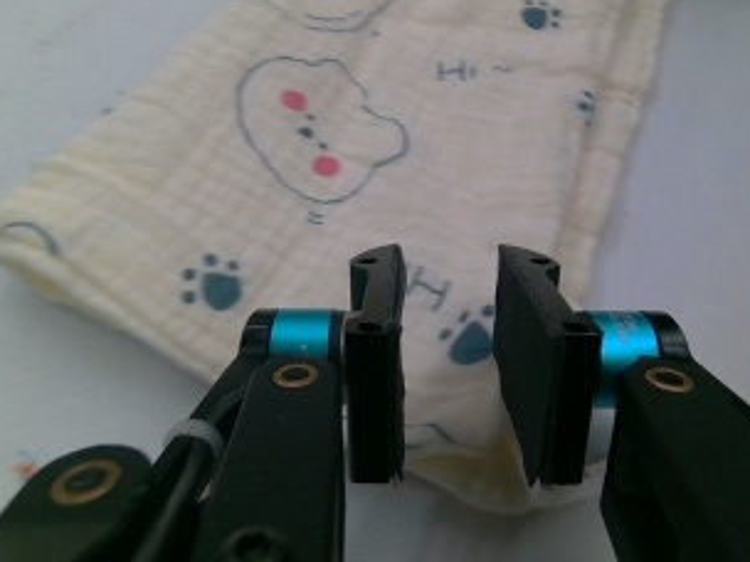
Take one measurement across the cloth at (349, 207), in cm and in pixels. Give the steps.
Physical span: about 15.5 cm
Edges: (44, 165), (593, 242)
Apparent span = sqrt((593 - 44)^2 + (242 - 165)^2) = 554 px
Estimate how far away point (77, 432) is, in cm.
12.1
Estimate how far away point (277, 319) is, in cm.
8.5
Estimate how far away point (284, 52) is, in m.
0.192
